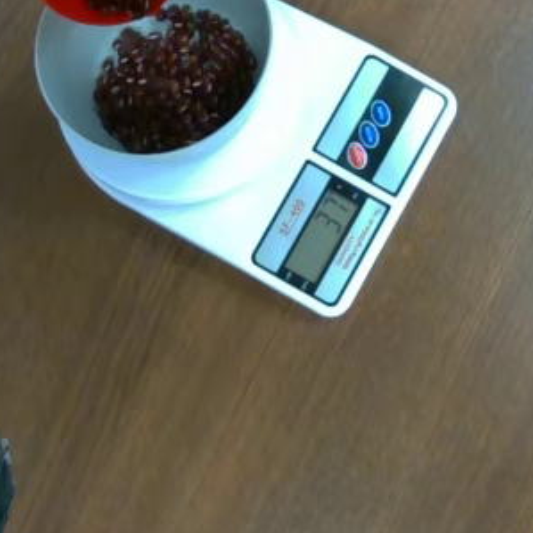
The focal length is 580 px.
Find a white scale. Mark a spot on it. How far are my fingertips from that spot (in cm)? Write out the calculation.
Where the fingertips would meet: pixel (283, 480), depth ~ 9.5 cm
White scale: pixel (327, 157), depth ~ 33.6 cm
Ahead = object depth - fingertip depth = 33.6 - 9.5 = 24.1 cm
Right of the fingertips ~ 2.3 cm
Down from the fingertips ~ -10.2 cm
Distance = sqrt(ahead**2 + right**2 + down**2) = sqrt(24.1**2 + 2.3**2 + (-10.2)**2) = 26.3 cm
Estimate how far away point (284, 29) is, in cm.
34.0
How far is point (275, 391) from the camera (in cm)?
34.1
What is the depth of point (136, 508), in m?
0.338
